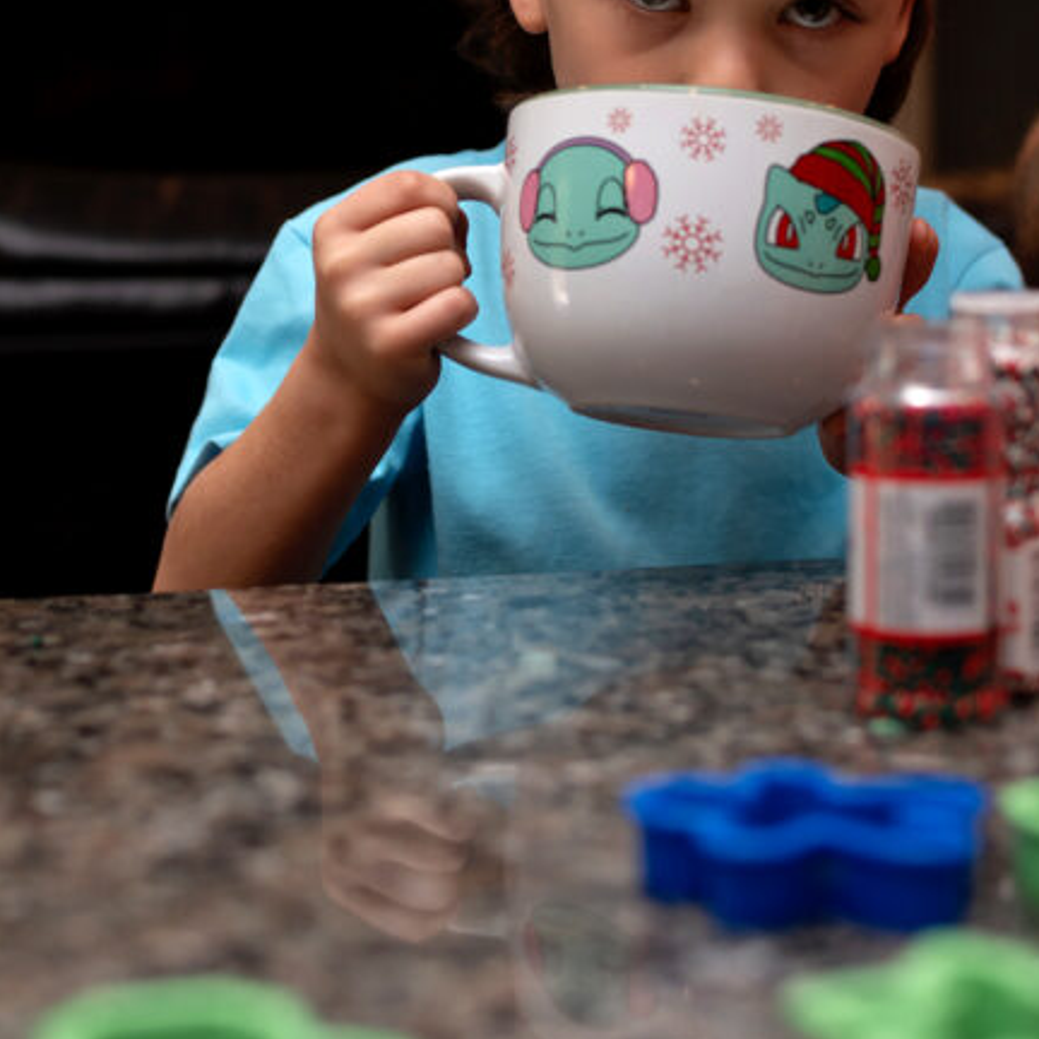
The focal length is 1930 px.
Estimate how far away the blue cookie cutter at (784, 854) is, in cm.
46.9
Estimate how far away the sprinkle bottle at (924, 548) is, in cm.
59.8
